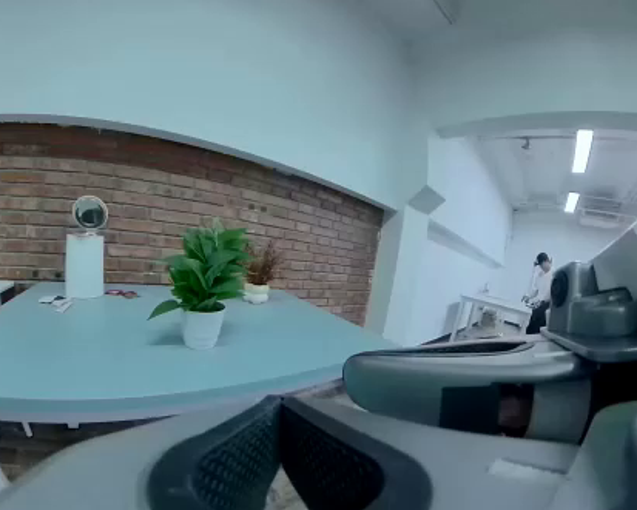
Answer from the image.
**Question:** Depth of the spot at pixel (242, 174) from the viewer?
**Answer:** 112.0 cm

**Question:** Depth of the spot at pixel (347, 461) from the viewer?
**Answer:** 5.9 cm

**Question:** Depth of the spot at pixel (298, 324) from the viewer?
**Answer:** 75.0 cm

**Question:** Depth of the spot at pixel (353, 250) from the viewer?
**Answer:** 171.4 cm

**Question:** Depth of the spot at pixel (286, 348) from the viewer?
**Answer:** 54.2 cm

